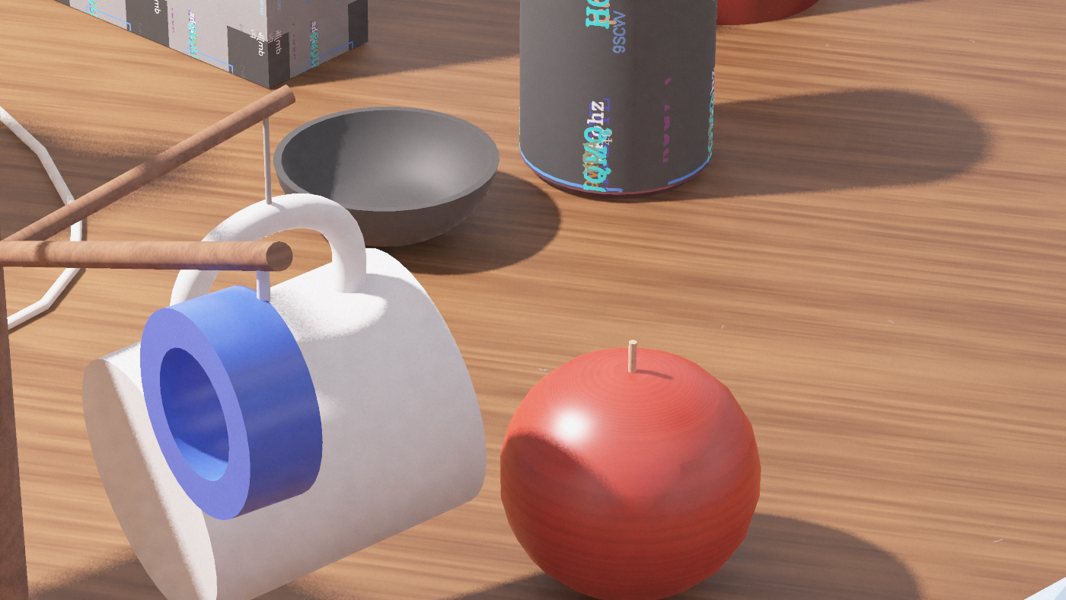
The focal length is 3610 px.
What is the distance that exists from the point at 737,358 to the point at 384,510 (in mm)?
246

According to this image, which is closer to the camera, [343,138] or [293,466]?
[293,466]

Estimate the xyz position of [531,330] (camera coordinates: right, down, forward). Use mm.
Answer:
(-1, 11, 1277)

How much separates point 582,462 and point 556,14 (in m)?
0.285

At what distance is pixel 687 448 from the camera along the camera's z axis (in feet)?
3.580

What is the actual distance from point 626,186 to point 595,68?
50 millimetres

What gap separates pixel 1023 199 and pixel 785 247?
100 millimetres

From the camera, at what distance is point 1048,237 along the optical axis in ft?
4.392

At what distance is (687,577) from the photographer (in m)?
1.107

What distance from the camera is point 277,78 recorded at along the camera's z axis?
144.2 centimetres

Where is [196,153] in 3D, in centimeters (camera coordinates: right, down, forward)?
(-9.3, -4.1, 100.1)

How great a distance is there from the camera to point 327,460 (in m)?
1.029

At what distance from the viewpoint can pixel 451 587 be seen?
3.734 feet

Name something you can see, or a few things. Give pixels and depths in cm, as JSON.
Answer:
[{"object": "bowl", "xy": [391, 169], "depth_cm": 136.6}]

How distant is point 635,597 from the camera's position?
1111 millimetres

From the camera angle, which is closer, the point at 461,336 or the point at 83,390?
the point at 83,390

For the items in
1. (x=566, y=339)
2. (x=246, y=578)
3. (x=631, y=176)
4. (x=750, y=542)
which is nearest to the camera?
(x=246, y=578)

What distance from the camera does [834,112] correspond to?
1426 mm
